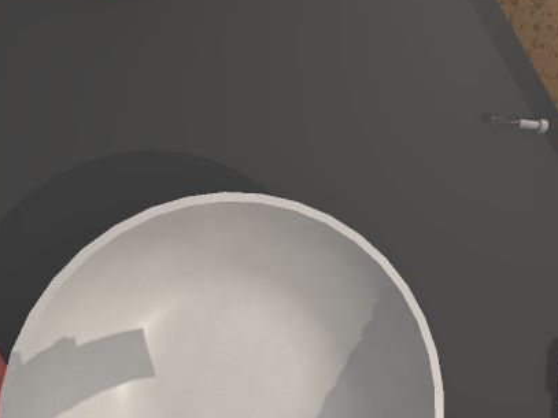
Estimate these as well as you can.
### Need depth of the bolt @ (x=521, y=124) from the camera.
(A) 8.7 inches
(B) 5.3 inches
(A) 8.7 inches

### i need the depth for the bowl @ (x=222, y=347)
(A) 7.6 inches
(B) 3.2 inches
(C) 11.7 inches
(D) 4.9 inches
(A) 7.6 inches

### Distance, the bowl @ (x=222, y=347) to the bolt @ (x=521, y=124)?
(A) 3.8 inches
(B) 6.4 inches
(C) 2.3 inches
(B) 6.4 inches

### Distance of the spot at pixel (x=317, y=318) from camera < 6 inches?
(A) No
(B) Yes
(A) No

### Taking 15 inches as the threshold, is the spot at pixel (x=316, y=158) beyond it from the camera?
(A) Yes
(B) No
(B) No

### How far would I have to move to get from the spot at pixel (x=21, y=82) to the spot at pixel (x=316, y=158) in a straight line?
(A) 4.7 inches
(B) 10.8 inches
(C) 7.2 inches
(A) 4.7 inches

